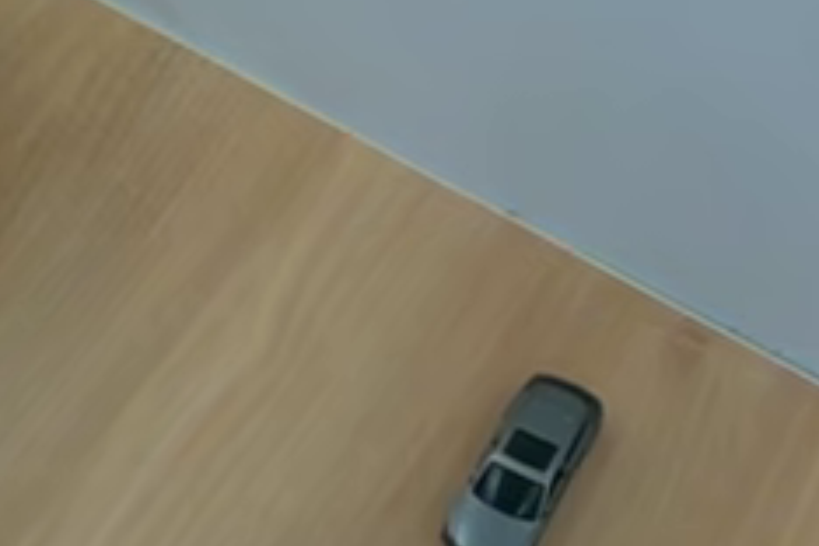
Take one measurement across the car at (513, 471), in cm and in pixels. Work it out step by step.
Physical size: about 2.5 cm
Edges: (482, 455), (559, 496)
Size in the image = sqrt((559 - 482)^2 + (496 - 455)^2) = 87 px
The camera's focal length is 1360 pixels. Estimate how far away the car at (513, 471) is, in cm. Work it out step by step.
Depth = focal length * physical size / size in the image = 1360 * 2.5 / 87 = 39.1 cm
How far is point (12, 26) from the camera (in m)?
0.499
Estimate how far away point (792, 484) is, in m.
0.415
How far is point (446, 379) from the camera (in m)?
0.434
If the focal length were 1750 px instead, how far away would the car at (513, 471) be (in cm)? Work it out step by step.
Depth = focal length * physical size / size in the image = 1750 * 2.5 / 87 = 50.3 cm
